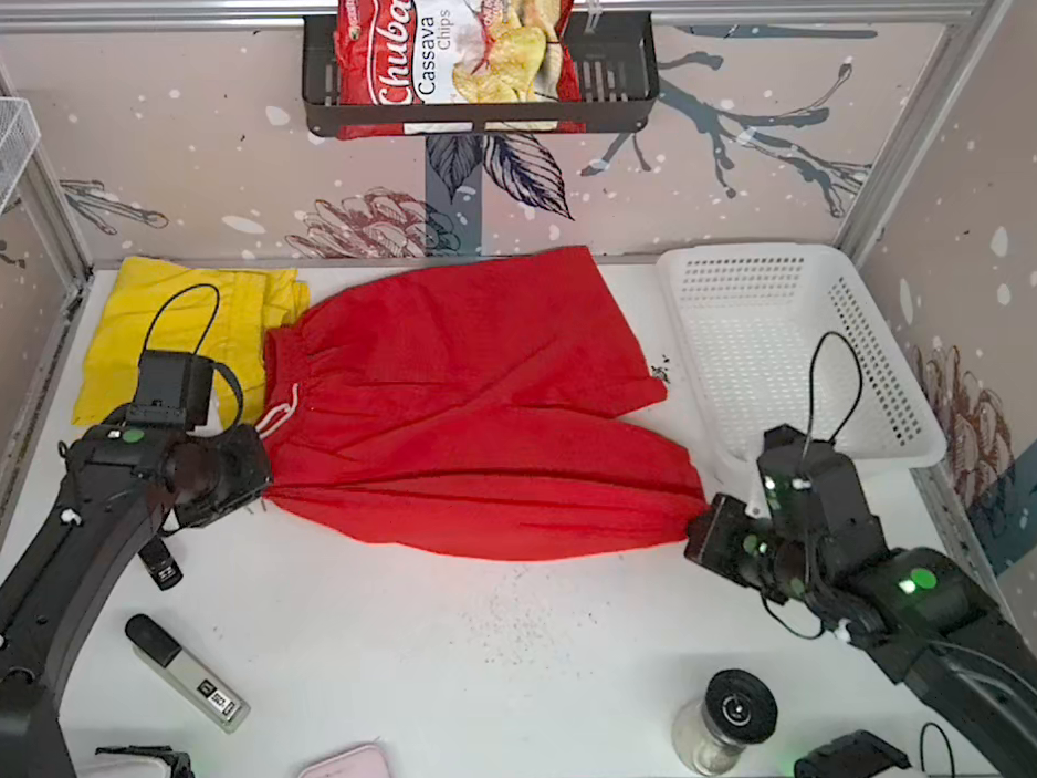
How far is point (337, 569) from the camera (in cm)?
91.2
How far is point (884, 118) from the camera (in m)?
1.10
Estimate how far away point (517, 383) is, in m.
1.09
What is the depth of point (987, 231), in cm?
96.1
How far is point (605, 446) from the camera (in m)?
0.92
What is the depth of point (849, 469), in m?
0.59
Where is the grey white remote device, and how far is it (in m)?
(216, 699), 0.798 m
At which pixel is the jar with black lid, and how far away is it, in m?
(734, 711), 0.713 m
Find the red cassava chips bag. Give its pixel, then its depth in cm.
(404, 41), 90.9 cm
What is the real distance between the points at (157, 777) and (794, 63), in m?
1.07
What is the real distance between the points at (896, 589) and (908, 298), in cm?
73.6
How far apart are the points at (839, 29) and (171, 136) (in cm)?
88.7
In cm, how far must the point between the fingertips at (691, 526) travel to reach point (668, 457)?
13.7
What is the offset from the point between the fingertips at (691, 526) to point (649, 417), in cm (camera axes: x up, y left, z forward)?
8.2, -2.8, 24.6
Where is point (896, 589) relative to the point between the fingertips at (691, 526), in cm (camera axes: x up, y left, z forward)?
2.3, -4.7, -26.8
